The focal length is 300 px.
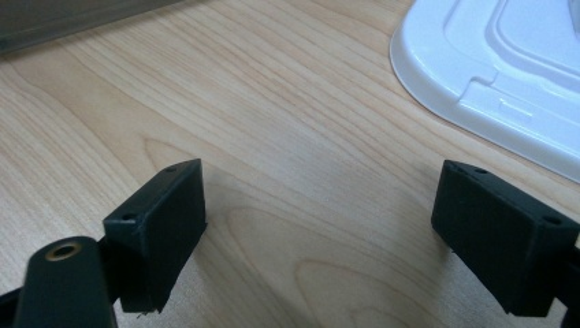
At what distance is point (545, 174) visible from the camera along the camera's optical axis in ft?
0.36

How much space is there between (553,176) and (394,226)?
6.4cm

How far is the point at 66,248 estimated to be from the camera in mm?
57

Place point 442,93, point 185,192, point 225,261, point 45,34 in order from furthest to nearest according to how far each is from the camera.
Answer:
1. point 45,34
2. point 442,93
3. point 225,261
4. point 185,192

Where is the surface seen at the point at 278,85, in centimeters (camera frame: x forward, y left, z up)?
(13.0, 0.5, 3.4)

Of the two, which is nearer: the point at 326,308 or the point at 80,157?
the point at 326,308

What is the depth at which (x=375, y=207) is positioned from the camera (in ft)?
0.34

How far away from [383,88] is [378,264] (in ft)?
0.24

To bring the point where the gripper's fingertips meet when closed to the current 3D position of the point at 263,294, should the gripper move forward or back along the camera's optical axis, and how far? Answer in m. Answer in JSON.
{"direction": "back", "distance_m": 0.022}

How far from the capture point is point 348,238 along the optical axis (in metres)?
0.10

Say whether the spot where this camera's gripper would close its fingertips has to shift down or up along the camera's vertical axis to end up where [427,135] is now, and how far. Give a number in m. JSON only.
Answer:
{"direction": "up", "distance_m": 0.018}

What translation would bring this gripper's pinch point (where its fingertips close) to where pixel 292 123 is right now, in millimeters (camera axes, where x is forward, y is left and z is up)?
(8, 8, 23)

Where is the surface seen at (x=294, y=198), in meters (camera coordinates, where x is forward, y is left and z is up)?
(0.105, -0.002, -0.012)

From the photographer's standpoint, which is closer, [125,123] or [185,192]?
[185,192]

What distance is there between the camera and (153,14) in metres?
0.15

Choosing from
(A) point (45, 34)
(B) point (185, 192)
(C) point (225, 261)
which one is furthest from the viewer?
(A) point (45, 34)

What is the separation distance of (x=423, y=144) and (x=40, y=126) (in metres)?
0.15

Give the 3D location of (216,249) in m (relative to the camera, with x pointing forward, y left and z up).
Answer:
(0.097, 0.024, -0.028)

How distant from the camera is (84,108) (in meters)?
0.13

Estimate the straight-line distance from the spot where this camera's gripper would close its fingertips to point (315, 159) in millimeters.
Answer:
8

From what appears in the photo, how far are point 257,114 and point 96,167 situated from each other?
6.5 cm

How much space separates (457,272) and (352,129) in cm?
6.1

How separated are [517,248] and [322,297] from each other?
53mm

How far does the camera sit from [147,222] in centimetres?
5.9

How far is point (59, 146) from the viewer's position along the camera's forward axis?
117mm

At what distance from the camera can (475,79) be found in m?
0.12

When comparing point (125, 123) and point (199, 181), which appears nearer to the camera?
point (199, 181)
